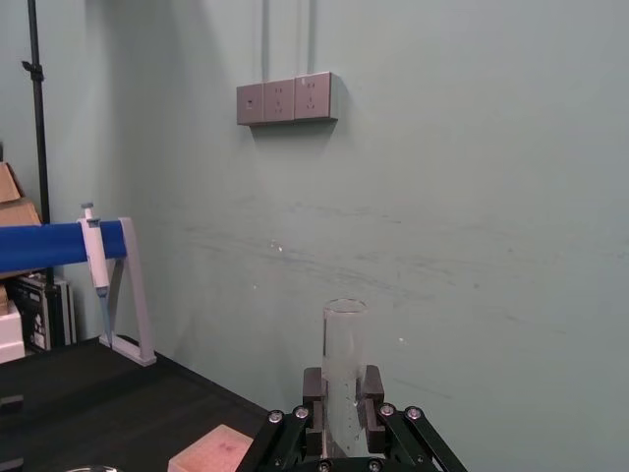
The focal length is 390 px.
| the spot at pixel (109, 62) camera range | 129.4 cm |
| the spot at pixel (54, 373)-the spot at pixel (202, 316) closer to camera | The spot at pixel (54, 373) |
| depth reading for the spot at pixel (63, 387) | 64.4 cm |
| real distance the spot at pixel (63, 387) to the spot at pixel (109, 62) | 110.7 cm |
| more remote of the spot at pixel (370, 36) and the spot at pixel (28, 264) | The spot at pixel (370, 36) |
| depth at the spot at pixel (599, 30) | 54.5 cm |
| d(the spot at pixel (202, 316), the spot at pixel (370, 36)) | 85.5 cm |
